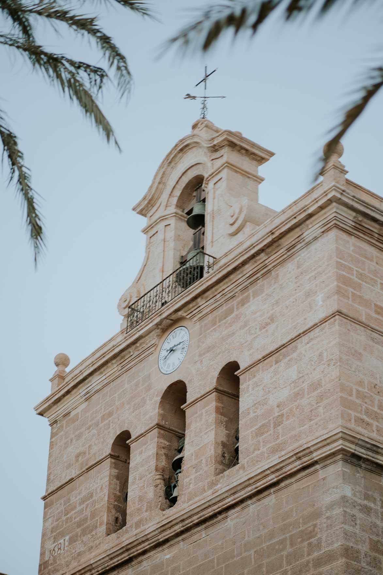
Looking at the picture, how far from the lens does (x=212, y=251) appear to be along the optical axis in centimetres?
1969

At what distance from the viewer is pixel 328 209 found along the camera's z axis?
54.6 feet

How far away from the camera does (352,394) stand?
50.1 ft

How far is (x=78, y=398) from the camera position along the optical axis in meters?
21.3

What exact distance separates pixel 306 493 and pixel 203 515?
2113 millimetres

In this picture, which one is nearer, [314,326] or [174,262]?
[314,326]

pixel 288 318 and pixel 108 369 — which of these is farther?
pixel 108 369

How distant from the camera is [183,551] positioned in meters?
16.7

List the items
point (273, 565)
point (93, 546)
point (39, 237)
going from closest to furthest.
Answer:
point (39, 237), point (273, 565), point (93, 546)

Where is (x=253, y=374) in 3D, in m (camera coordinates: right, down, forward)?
(0.92, 1.30, 16.95)

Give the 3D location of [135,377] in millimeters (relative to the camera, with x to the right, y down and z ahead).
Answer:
(-973, 1562, 19828)

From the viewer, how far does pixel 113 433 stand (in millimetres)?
19828

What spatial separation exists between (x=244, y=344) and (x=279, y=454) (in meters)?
2.34

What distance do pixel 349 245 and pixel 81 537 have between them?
23.4 feet

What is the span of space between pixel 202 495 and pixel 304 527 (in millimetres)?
2309

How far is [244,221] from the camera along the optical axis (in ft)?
63.4

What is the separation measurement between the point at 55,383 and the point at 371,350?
8.24m

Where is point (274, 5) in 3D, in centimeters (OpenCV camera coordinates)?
(53, -178, 719)

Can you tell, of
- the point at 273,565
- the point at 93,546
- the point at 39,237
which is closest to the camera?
the point at 39,237

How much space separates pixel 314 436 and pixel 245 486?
4.78ft

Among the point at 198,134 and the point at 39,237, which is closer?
the point at 39,237

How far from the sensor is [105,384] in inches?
811

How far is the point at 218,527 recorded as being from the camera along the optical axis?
16.2 metres
